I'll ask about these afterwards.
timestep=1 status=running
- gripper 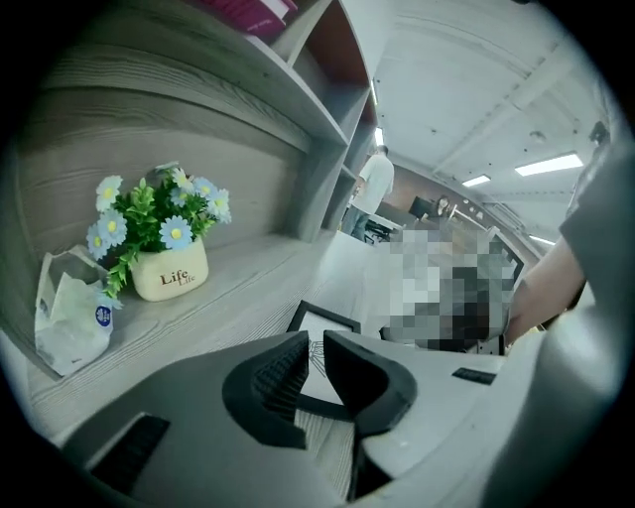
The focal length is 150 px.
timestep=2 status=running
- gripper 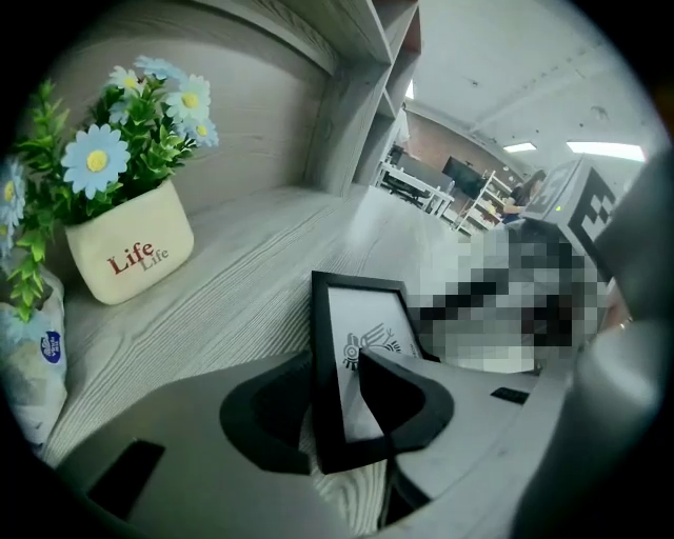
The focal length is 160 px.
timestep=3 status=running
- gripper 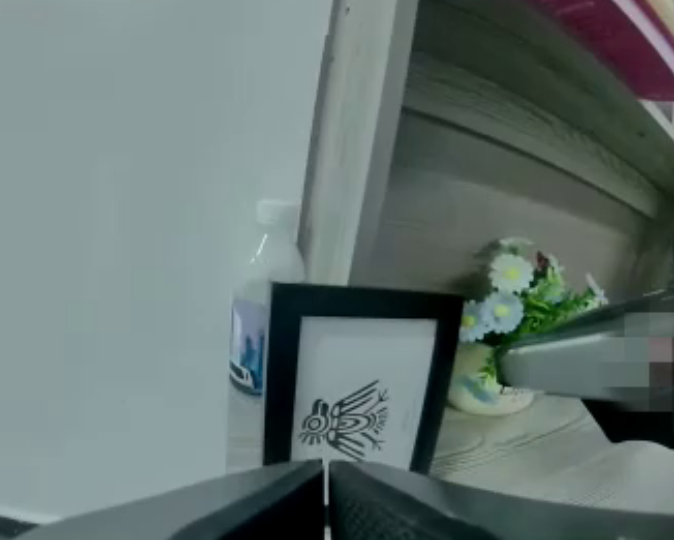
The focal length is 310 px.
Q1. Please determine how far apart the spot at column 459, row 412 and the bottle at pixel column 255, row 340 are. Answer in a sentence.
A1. From the spot at column 459, row 412 to the bottle at pixel column 255, row 340 it is 22.5 cm.

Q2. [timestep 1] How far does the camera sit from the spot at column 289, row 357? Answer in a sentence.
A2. The camera's distance to the spot at column 289, row 357 comes out to 7.7 cm.

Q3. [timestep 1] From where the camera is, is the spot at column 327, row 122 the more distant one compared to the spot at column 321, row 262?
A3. no

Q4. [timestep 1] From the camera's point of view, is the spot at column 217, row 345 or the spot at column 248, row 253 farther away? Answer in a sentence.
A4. Comparing the spot at column 248, row 253 with the spot at column 217, row 345, the object at greater depth is the spot at column 248, row 253.

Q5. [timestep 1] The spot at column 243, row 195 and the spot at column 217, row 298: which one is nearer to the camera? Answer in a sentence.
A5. Weighing the spot at column 243, row 195 against the spot at column 217, row 298 for camera distance, the nearer is the spot at column 217, row 298.

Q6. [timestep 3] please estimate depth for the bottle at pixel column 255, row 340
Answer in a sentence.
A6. The bottle at pixel column 255, row 340 has a depth from the camera of 24.5 cm.

